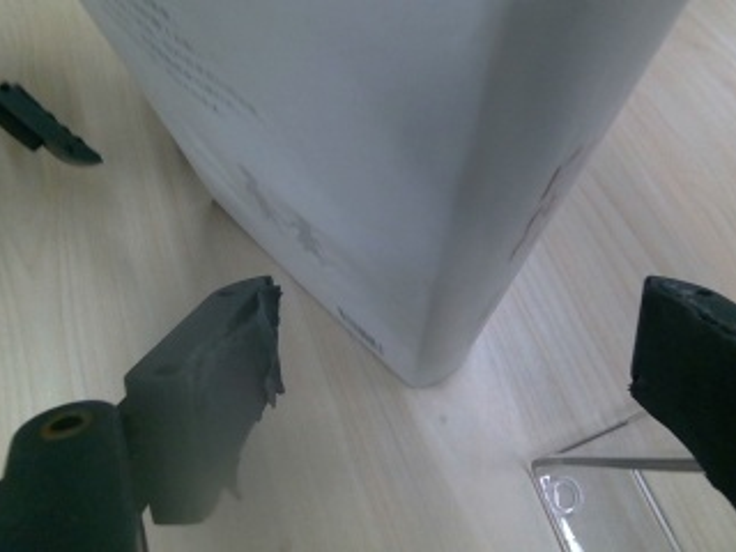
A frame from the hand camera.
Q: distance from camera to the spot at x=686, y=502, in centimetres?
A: 20.8 centimetres
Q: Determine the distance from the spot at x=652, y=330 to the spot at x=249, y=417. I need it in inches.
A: 2.8 inches
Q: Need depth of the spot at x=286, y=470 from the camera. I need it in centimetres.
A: 22.2 centimetres
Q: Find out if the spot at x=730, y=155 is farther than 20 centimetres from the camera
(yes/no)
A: yes
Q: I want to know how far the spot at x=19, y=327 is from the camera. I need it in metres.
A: 0.251 metres
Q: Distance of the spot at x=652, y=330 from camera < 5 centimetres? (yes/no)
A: no
